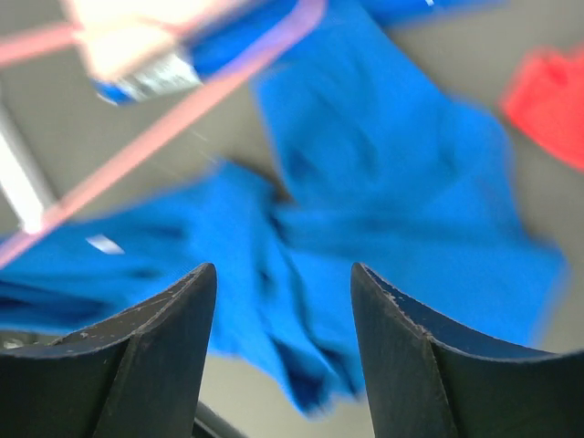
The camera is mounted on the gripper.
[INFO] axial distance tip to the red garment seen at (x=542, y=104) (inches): 4.2
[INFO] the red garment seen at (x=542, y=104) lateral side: right
